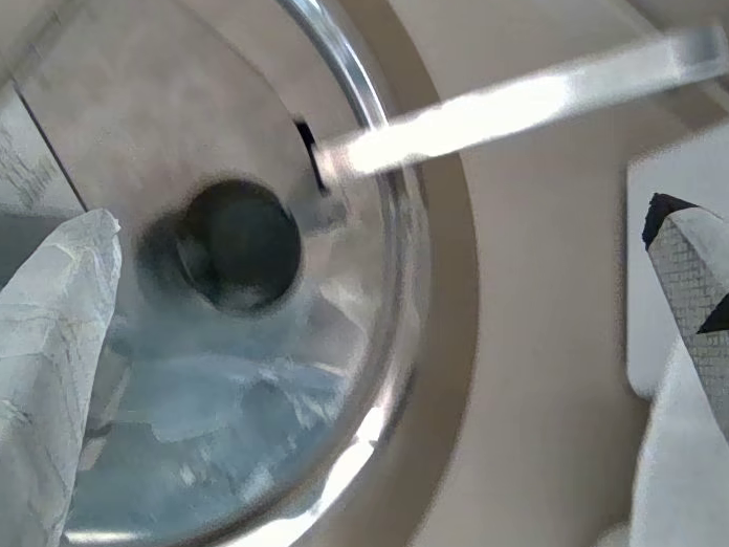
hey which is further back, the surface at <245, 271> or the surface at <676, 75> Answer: The surface at <676, 75>
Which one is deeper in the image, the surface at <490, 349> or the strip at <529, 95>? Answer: The strip at <529, 95>
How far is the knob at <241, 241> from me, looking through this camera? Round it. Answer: 0.21 m
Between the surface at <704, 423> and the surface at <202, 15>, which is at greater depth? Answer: The surface at <704, 423>
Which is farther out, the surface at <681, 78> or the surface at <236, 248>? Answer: The surface at <681, 78>
